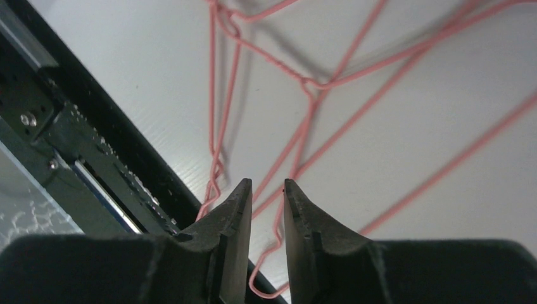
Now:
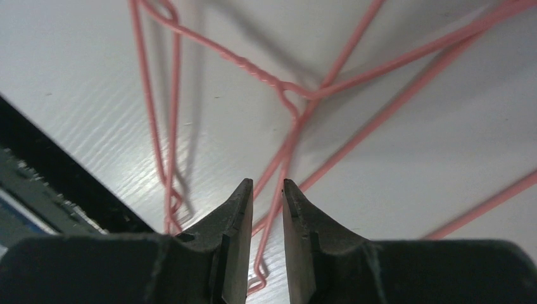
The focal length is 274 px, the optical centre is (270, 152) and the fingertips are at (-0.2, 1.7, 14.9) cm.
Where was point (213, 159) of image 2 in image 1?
[249, 137]
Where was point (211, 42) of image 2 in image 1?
[259, 50]
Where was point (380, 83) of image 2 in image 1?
[370, 78]
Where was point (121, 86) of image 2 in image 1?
[192, 81]
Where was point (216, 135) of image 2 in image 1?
[254, 118]
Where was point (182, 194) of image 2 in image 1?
[223, 164]
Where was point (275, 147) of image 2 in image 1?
[296, 125]
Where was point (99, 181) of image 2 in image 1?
[159, 154]
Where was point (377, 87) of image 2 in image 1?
[367, 81]
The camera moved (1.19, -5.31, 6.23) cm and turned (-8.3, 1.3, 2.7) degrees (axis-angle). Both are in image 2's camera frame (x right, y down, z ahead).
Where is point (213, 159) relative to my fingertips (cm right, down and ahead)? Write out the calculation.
In image 1: (249, 137)
Lens distortion: small
Corrected for the turn = (249, 137) rotated by (8.3, -1.3, -2.7) degrees = (241, 98)
Shift in y = 98 − 159 = -61 px
Pixels from centre = 98 − 152 = -54 px
Depth = (focal length × move down − pixels from centre × move ahead) / shift = (274 × (-5.31) − (-54) × 6.23) / (-61) = (-1454.94 − (-336.42)) / (-61) = -1118.52 / (-61) = 18.3 cm
Right of the camera = (x − centre x) × depth / focal length = (213 − 270) × 18.3 / 274 = -3.8 cm
Down from the camera = (y − centre y) × depth / focal length = (159 − 152) × 18.3 / 274 = 0.5 cm
Offset = (right, down, depth) − fingertips = (-3.8, 0.5, 18.3) − (-0.2, 1.7, 14.9) = (-3.6, -1.2, 3.4) cm
Between the fingers? no
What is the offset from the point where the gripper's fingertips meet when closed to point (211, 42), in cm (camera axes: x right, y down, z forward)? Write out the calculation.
In image 1: (259, 50)
Lens distortion: small
Corrected for the turn = (259, 50) rotated by (8.3, -1.3, -2.7) degrees = (246, 3)
Shift in y = 3 − 42 = -39 px
Pixels from centre = 3 − 152 = -149 px
Depth = (focal length × move down − pixels from centre × move ahead) / shift = (274 × (-5.31) − (-149) × 6.23) / (-39) = (-1454.94 − (-928.27)) / (-39) = -526.67 / (-39) = 13.5 cm
Right of the camera = (x − centre x) × depth / focal length = (211 − 270) × 13.5 / 274 = -2.9 cm
Down from the camera = (y − centre y) × depth / focal length = (42 − 152) × 13.5 / 274 = -5.4 cm
Offset = (right, down, depth) − fingertips = (-2.9, -5.4, 13.5) − (-0.2, 1.7, 14.9) = (-2.7, -7.1, -1.4) cm
Between the fingers? no
